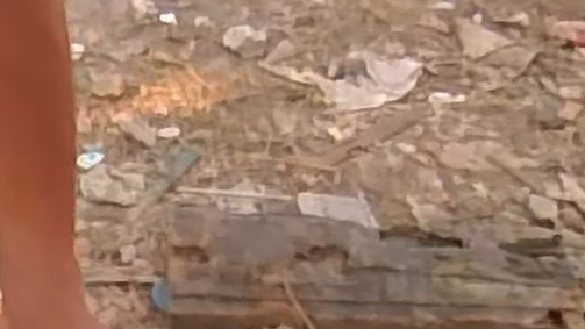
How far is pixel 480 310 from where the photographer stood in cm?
83.3

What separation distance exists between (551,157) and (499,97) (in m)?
0.15

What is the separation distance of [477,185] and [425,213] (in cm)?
8.3

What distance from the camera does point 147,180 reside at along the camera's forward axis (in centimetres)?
105.0

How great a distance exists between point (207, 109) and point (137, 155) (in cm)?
14.5

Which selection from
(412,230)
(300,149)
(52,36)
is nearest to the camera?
(52,36)

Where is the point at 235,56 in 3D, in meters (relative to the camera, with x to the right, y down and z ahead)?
(-0.082, -0.154, 1.319)

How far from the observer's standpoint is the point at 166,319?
0.86 m

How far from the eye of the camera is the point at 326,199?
1.02 metres

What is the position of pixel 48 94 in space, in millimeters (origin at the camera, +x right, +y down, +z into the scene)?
(-166, -47, 625)

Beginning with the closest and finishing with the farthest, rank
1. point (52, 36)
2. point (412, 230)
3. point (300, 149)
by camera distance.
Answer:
point (52, 36)
point (412, 230)
point (300, 149)

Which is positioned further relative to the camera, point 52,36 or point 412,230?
point 412,230

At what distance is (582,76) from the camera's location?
1364 mm

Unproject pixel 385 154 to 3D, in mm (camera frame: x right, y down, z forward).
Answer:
(115, -13, 1145)

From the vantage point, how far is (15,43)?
23.77 inches

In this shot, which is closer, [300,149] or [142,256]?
[142,256]

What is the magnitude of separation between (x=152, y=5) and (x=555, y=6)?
68.2 centimetres

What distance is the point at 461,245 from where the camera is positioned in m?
0.90

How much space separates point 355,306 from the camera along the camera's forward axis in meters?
0.82

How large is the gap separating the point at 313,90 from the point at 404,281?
0.46m

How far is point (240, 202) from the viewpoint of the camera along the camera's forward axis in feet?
3.37

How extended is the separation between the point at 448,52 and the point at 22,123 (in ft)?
2.90

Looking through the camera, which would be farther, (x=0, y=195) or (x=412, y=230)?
(x=412, y=230)
